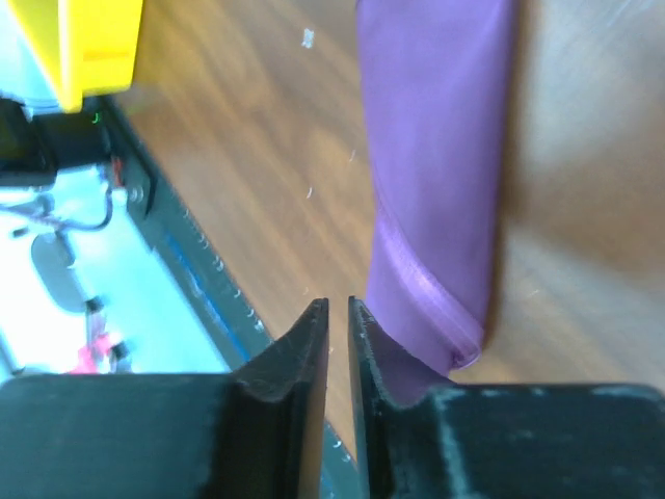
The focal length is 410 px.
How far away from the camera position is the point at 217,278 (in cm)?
40.0

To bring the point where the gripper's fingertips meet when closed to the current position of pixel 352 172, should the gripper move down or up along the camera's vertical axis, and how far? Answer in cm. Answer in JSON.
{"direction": "up", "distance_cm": 6.6}

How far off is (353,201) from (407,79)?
90 millimetres

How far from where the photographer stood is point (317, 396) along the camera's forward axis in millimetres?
89

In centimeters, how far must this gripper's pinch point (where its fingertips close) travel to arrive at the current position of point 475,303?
6.7

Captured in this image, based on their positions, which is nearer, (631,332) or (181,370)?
(631,332)

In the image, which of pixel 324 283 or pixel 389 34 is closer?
pixel 389 34

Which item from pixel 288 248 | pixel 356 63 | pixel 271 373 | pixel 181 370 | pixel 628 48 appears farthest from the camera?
pixel 181 370

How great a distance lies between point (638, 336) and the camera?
15.8 centimetres

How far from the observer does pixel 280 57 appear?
0.241 metres

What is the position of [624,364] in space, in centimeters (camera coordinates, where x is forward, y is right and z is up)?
(16.5, 11.6, -4.4)

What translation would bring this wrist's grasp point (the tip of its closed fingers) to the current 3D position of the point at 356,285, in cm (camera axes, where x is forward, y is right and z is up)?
(11.4, 1.2, -0.1)

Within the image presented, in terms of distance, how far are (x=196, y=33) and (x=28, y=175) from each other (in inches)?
9.04

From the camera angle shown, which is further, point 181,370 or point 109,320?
point 109,320

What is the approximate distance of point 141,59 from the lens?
35.9 cm

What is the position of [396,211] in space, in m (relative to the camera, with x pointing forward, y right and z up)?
(0.174, 0.024, 0.019)

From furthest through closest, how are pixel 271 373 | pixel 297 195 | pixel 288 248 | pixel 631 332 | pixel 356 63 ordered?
pixel 288 248, pixel 297 195, pixel 356 63, pixel 631 332, pixel 271 373

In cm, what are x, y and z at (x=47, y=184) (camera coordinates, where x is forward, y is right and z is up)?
(40.9, -29.8, 7.2)

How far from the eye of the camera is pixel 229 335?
0.419 meters

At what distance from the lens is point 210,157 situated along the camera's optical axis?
13.20 inches

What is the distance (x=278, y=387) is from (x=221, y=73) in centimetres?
27.3

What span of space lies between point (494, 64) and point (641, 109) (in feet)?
0.166

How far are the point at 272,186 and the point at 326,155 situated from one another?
63 millimetres

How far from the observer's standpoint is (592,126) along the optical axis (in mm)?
145

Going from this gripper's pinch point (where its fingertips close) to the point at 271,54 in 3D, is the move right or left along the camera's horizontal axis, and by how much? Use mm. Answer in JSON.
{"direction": "left", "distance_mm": 40}

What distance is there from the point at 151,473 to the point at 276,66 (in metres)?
0.253

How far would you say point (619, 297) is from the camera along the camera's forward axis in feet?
0.518
